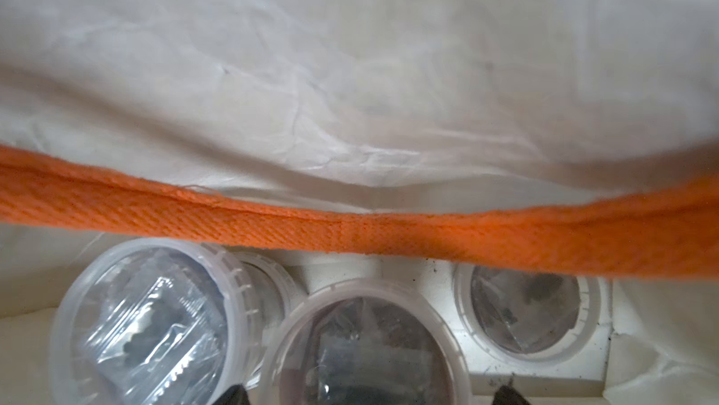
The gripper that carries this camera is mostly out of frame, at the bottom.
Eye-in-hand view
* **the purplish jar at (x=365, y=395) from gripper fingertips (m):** 0.003
